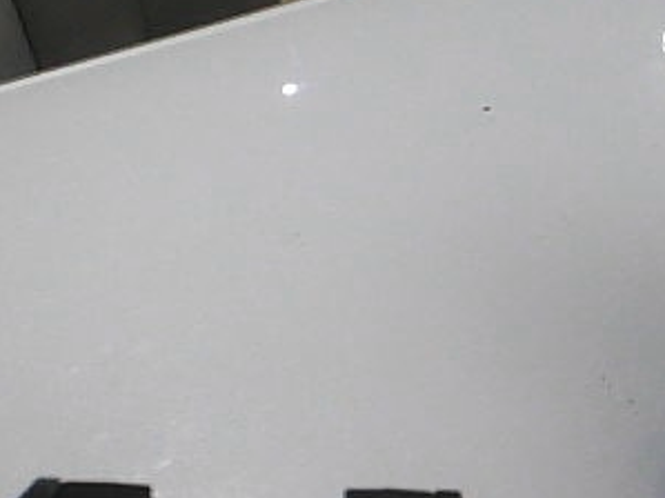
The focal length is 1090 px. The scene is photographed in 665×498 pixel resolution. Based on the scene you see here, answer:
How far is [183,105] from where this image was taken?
0.81m

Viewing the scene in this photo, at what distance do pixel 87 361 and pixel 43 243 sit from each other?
11.5 centimetres

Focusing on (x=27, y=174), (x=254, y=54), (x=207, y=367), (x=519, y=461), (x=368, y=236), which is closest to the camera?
(x=519, y=461)

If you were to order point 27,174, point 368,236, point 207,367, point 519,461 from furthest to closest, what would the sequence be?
point 27,174
point 368,236
point 207,367
point 519,461

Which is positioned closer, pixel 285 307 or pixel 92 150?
pixel 285 307

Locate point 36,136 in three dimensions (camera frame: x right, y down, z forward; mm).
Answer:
(-220, -84, 805)

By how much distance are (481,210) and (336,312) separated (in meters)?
0.12

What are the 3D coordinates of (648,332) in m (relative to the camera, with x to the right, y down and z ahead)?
(0.174, 0.047, 0.619)

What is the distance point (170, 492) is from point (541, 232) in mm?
277

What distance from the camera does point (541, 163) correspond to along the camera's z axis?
72.3 centimetres

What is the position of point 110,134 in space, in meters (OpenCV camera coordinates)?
(-0.163, -0.084, 0.797)

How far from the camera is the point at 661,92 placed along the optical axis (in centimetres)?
75.8

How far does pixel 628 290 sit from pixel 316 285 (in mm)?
181

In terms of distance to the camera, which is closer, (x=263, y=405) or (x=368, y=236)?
(x=263, y=405)

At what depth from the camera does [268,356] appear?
63.6cm

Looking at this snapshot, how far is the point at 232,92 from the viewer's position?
32.03 inches

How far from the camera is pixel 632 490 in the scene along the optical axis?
55.2cm

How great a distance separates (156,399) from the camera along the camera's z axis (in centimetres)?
62.3

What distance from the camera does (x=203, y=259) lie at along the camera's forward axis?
0.70 meters

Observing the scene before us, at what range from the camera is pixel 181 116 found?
31.59 inches

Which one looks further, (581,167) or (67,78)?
(67,78)

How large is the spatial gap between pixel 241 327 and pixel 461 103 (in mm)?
238

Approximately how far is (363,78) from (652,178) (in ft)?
0.72
